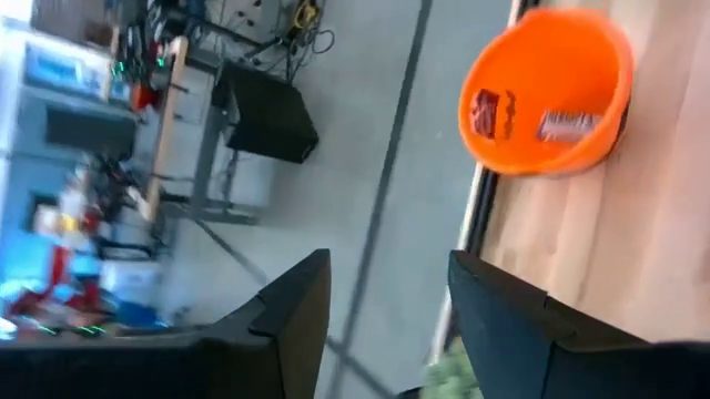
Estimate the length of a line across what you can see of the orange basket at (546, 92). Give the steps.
Real size ≈ 16.6 cm
Opposite edges: (462, 89), (629, 94)
Size in pixels = √((629 - 462)² + (94 - 89)²) = 167 px
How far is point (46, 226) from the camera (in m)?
3.676
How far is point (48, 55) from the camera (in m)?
3.593
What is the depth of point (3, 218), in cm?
360.6
